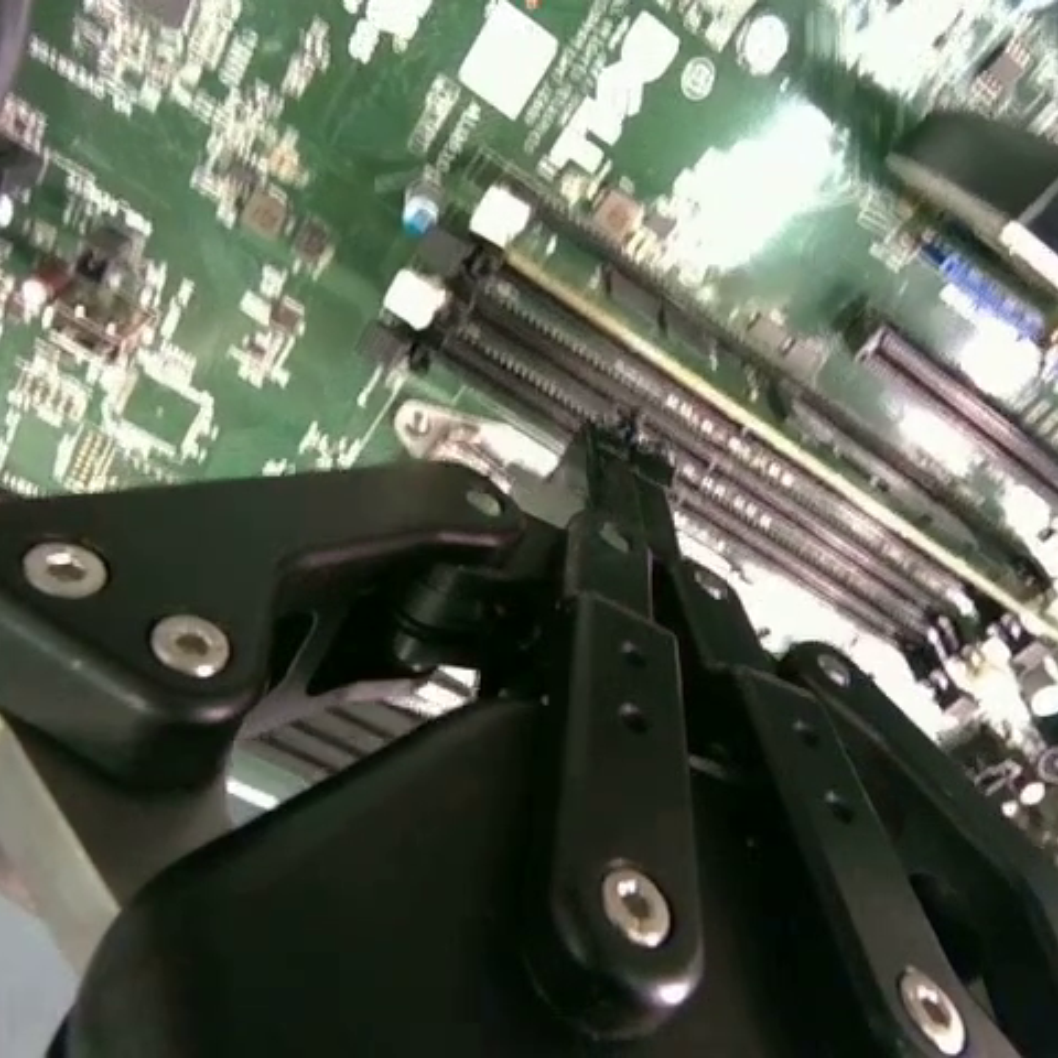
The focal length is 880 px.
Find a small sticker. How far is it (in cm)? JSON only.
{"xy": [510, 60], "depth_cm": 14.4}
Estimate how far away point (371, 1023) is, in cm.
5.4
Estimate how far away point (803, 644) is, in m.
0.120
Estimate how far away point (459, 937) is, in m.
0.063
